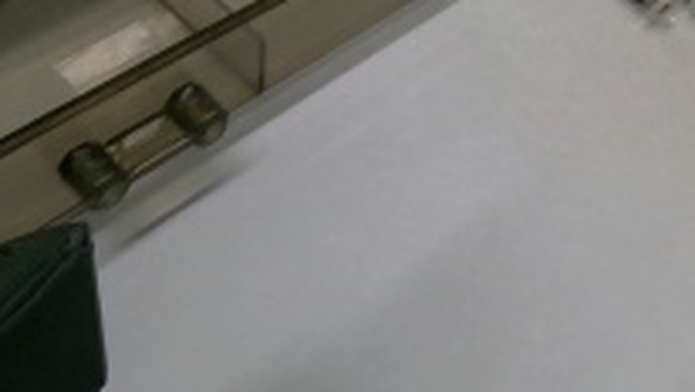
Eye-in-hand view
Give me the depth of point (622,315). Answer in a sentence. Its depth is about 15.7 centimeters.
distance camera point (65,349)
Tell me briefly. Estimated at 7.8 centimeters.
point (379,201) further from lens than point (180,5)
Write 1 for yes and 0 for no. 0
How far into the scene is point (612,265), counting from the camera? Tell me briefly. 16.4 centimeters from the camera.
How far off is point (18,49) from whoever took this picture? Answer in a sentence. It's 18.0 centimeters away.
For the log: distance between point (612,265) and point (669,62)? Tell me briefly. Estimated: 7.3 centimeters.
